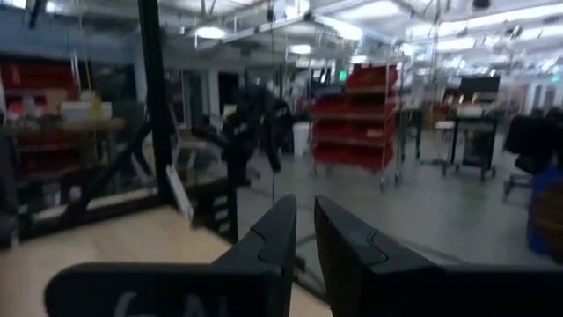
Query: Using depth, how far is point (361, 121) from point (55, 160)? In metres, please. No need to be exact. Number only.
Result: 3.0
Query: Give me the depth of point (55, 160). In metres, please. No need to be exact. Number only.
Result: 2.6
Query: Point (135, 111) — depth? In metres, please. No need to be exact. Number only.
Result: 2.3
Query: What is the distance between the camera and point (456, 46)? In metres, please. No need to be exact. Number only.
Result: 4.2
